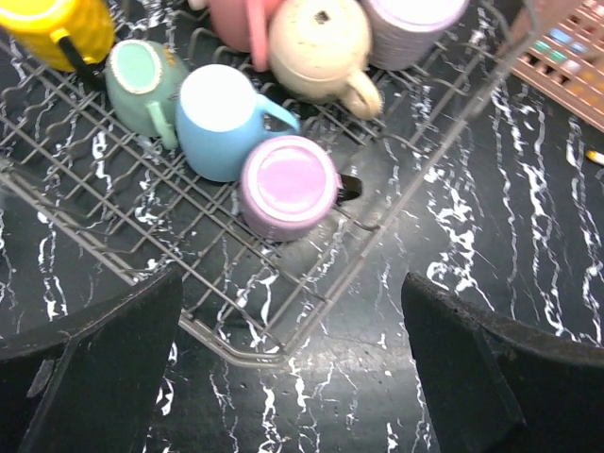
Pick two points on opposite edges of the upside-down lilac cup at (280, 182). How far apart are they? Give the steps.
True size ≈ 8.2 cm
Edges: (250, 152), (319, 220)
Size in pixels = √((319 − 250)² + (220 − 152)²) = 97 px
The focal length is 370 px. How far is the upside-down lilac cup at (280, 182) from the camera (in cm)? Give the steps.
Depth = focal length × true size / size in pixels = 370 × 8.2 / 97 = 31.3 cm
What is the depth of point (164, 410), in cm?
37.5
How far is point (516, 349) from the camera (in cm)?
7.1
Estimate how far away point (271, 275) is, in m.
0.398
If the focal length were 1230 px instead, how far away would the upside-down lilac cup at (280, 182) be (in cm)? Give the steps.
Depth = focal length × true size / size in pixels = 1230 × 8.2 / 97 = 104.0 cm
